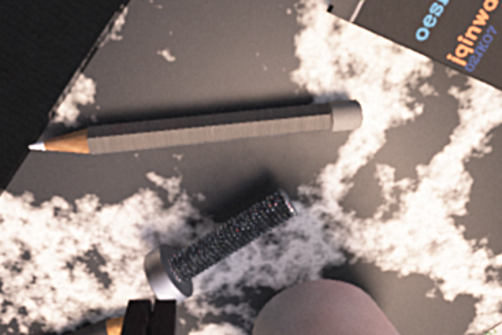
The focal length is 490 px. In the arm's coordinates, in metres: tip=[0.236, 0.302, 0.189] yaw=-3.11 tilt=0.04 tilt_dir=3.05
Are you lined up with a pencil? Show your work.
Pencil: pixel (211, 129)
Spot straight below the gripper: (169, 143)
Gap right in the image ≈ 0.015 m
Gap up in the image ≈ 0.010 m
Image right, in the arm's axes = (cos(yaw), sin(yaw)) = (cos(-3.11), sin(-3.11)) = (-1.000, -0.032)
Image up, in the arm's axes = (-sin(yaw), cos(yaw)) = (0.032, -1.000)
Move = gap right × image right + gap up × image up = 0.015 × (-1.000, -0.032) + 0.010 × (0.032, -1.000) = (-0.015, -0.010) m
New position = tip + move = (0.236, 0.302) + (-0.015, -0.010) = (0.221, 0.292) m
Distance to move = √((-0.015)² + (-0.010)²) = 0.018 m
Lined up (within 0.02 m)? 0.018 < 0.02, so yes
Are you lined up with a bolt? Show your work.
Bolt: pixel (212, 248)
Spot straight below the gripper: (169, 143)
Gap right in the image ≈ 0.016 m
Gap up in the image ≈ -0.037 m
Image right, in the arm's axes = (cos(yaw), sin(yaw)) = (cos(-3.11), sin(-3.11)) = (-1.000, -0.032)
Image up, in the arm's axes = (-sin(yaw), cos(yaw)) = (0.032, -1.000)
Move = gap right × image right + gap up × image up = 0.016 × (-1.000, -0.032) + (-0.037) × (0.032, -1.000) = (-0.017, 0.036) m
New position = tip + move = (0.236, 0.302) + (-0.017, 0.036) = (0.219, 0.338) m
Distance to move = √((-0.017)² + 0.036²) = 0.040 m
Lined up (within 0.02 m)? 0.040 ≥ 0.02, so no
